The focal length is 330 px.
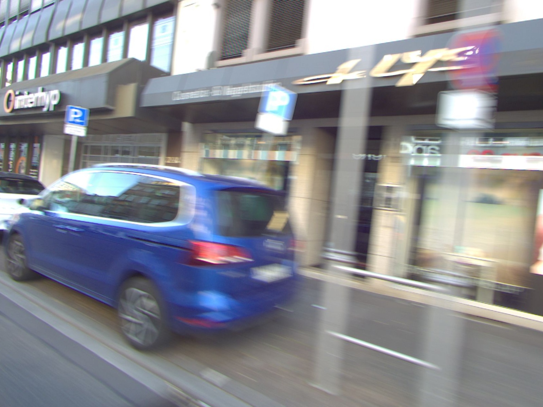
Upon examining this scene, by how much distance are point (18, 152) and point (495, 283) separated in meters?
19.3

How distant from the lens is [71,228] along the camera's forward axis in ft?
12.9

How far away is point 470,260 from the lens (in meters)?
5.13

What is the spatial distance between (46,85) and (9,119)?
3.10m

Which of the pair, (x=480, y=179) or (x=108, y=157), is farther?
(x=108, y=157)

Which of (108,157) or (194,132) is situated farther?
(108,157)

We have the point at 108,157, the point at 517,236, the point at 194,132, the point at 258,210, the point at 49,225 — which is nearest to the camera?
the point at 258,210

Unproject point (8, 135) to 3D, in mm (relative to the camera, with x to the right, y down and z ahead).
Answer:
(-11385, -2847, 15292)

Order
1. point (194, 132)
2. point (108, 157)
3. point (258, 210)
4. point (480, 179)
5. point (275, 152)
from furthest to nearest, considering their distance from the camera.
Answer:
point (108, 157) > point (194, 132) > point (275, 152) > point (480, 179) > point (258, 210)

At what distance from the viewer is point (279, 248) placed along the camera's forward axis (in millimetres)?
3508

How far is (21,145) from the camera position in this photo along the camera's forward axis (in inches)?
624

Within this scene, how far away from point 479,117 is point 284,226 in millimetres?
2117

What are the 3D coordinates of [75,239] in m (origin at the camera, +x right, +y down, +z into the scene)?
(-2.20, 0.40, 3.90)

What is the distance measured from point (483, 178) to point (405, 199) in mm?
1315

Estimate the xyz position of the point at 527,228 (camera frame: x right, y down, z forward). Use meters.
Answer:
(4.13, 0.39, 5.18)

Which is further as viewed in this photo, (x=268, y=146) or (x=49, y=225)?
(x=268, y=146)

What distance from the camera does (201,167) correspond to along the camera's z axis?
29.0 ft

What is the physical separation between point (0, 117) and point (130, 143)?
4.00m

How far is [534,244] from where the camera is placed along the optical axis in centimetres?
479

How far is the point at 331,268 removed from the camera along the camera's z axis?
7.17m

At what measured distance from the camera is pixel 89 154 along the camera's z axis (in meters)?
15.0

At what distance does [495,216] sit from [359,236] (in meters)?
2.74

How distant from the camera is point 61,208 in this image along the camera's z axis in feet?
15.0
